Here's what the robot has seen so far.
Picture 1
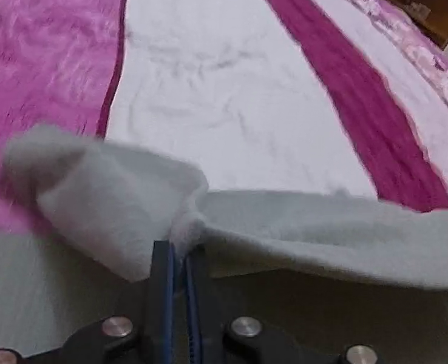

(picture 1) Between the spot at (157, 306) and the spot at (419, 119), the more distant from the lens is the spot at (419, 119).
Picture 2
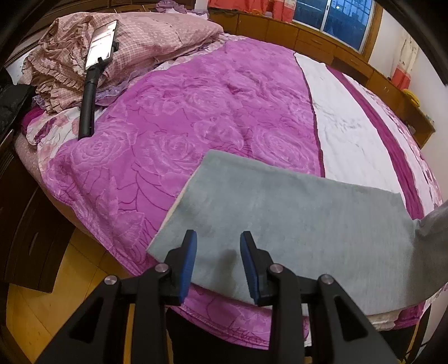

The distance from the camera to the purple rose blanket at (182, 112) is 25.3 centimetres.
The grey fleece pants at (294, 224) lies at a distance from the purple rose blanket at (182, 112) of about 22.9 centimetres.
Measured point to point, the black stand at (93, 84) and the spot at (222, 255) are 35.4 centimetres apart.
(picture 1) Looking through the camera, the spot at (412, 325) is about 27.4 centimetres away.
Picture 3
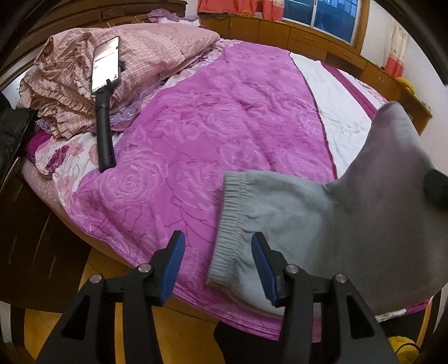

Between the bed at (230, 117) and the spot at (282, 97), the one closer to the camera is the bed at (230, 117).
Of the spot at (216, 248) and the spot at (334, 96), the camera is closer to the spot at (216, 248).
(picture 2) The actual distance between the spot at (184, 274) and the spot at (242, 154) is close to 16.6 centimetres.
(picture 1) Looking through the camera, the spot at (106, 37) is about 40.7 centimetres away.
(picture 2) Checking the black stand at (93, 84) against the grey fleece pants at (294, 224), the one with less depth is the grey fleece pants.
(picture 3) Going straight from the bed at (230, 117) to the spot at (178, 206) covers 21.2 centimetres.
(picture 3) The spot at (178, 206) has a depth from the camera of 18.8 centimetres.
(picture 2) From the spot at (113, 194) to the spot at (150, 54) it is 40.1 centimetres.
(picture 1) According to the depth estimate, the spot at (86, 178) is 18.5 centimetres from the camera.
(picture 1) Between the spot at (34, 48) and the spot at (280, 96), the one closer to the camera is the spot at (34, 48).
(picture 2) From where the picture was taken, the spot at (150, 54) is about 31.7 centimetres away.
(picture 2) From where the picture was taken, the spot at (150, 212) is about 14.8 centimetres away.
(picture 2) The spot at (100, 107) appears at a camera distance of 25.1 centimetres.
